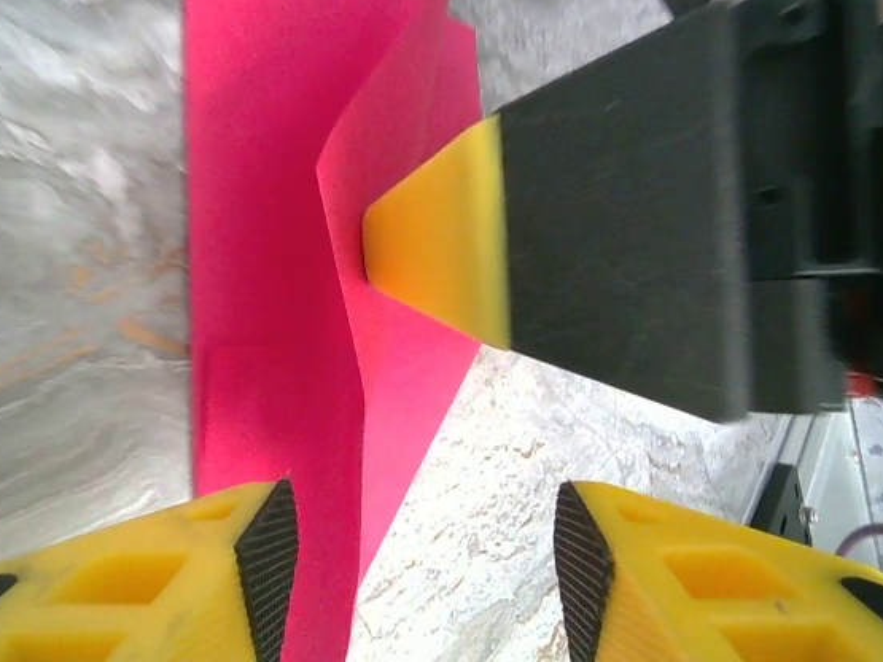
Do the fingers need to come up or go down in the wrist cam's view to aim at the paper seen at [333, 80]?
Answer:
up
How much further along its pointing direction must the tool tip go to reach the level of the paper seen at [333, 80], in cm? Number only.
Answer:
9.1
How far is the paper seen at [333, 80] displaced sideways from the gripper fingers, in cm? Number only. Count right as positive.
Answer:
-2.3
